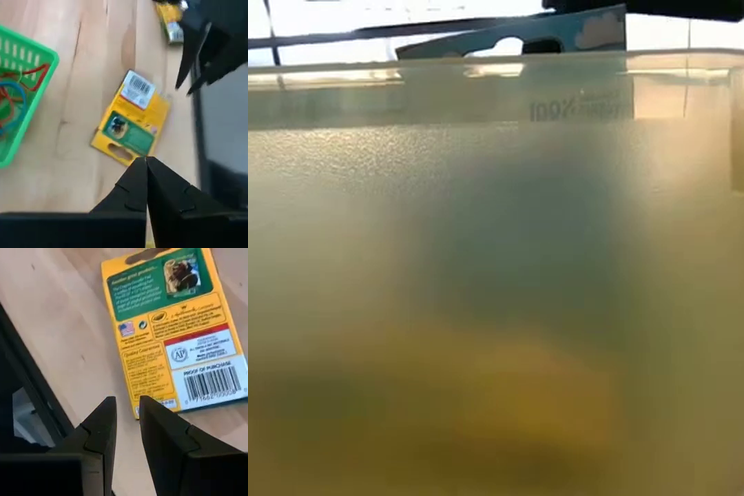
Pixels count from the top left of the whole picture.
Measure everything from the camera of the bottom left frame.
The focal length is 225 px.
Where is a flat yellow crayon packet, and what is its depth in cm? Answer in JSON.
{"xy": [179, 330], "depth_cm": 14.4}
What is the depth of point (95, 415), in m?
0.082
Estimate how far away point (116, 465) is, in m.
0.157
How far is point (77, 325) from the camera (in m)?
0.173
